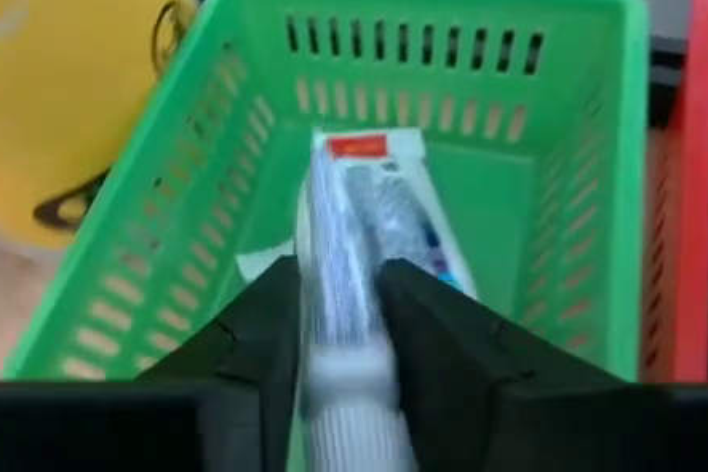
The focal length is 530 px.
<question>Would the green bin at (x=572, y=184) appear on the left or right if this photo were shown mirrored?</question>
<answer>left</answer>
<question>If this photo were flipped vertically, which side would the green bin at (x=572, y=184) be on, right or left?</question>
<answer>right</answer>
